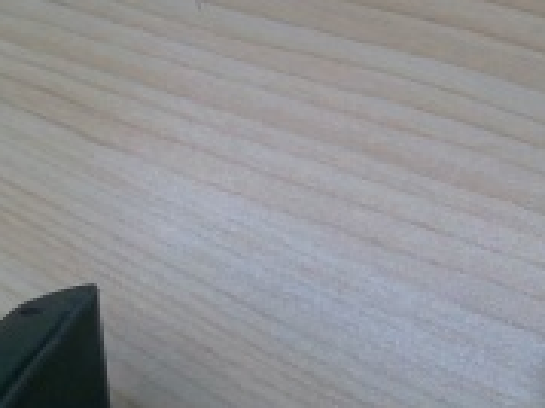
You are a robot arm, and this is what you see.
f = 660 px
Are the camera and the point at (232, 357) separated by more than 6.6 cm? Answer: Yes
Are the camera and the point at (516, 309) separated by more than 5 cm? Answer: Yes
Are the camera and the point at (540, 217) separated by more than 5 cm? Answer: Yes
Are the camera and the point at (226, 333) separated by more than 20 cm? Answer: No
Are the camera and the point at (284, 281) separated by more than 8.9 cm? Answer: Yes
